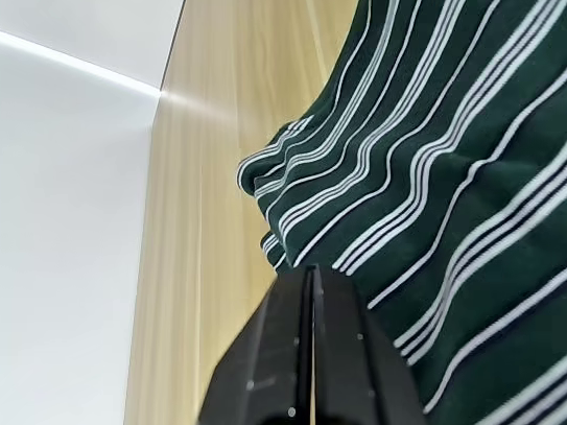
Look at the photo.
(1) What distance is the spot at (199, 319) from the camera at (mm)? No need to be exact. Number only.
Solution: 323
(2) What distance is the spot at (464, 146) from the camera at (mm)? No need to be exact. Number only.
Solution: 93
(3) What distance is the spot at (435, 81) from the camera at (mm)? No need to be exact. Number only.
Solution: 124
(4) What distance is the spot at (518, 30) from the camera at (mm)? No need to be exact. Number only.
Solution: 100
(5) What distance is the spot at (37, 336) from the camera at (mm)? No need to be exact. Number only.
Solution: 574
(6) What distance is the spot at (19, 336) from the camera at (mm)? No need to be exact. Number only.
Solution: 563
